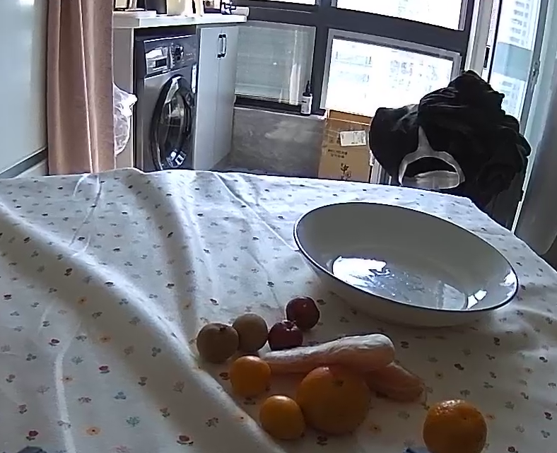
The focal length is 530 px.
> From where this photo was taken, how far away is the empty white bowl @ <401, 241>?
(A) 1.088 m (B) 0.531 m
(B) 0.531 m
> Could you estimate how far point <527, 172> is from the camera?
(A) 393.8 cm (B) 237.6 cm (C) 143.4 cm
(C) 143.4 cm
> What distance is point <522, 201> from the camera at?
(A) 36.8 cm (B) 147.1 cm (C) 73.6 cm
(B) 147.1 cm
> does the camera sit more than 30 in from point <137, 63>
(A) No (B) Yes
(B) Yes
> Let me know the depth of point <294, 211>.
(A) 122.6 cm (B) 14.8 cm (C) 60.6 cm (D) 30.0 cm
(C) 60.6 cm
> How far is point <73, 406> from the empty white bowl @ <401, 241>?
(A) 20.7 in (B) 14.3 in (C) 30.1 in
(B) 14.3 in
